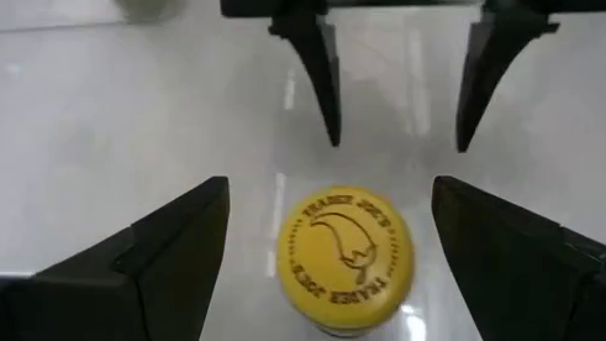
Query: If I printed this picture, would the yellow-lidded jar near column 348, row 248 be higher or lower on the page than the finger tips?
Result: Lower.
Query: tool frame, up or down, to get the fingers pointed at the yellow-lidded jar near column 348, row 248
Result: Down.
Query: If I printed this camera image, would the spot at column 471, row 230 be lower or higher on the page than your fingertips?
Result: Lower.
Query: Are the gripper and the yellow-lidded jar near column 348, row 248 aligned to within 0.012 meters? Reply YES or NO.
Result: NO.
